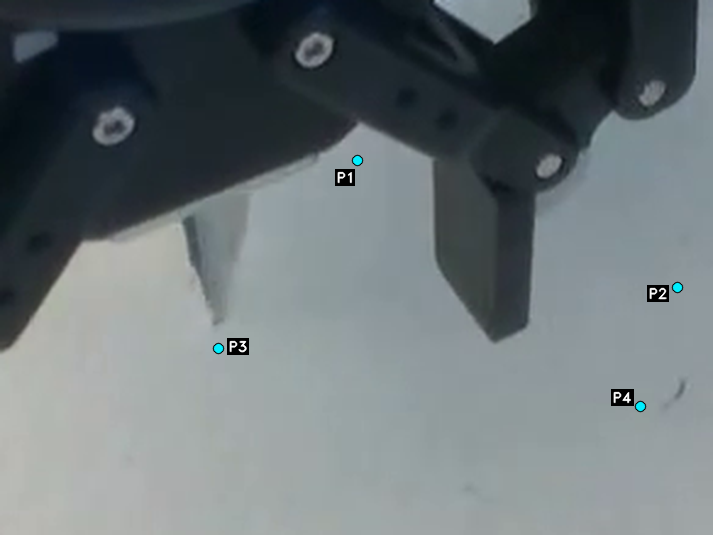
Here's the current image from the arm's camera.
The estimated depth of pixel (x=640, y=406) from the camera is 19.3 inches.
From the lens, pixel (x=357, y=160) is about 21.7 inches away.
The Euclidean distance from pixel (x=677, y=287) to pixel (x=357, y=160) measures 5.0 inches.
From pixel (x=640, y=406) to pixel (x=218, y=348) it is 5.6 inches.
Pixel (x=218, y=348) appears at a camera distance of 19.6 inches.
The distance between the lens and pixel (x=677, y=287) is 20.5 inches.
